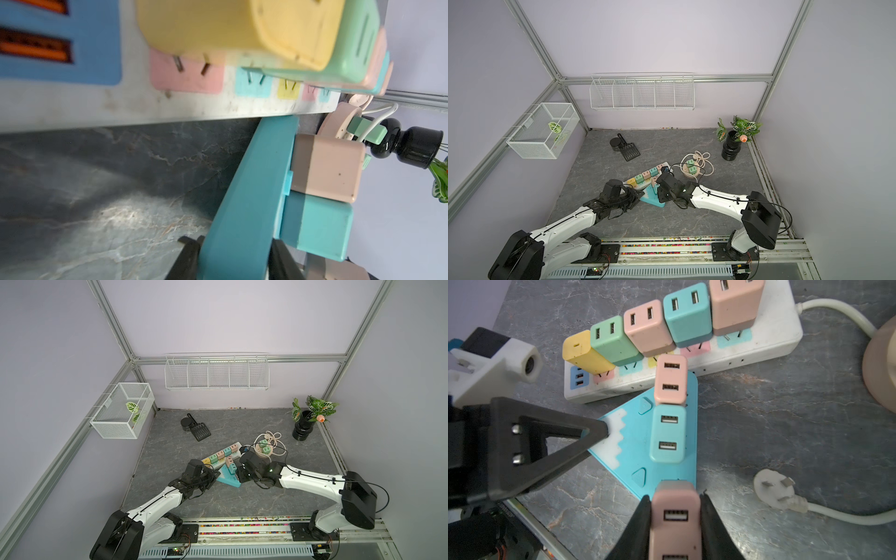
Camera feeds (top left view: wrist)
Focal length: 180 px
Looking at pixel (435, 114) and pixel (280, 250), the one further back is pixel (435, 114).
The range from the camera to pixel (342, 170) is 13 centimeters.
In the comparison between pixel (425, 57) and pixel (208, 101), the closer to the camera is pixel (208, 101).
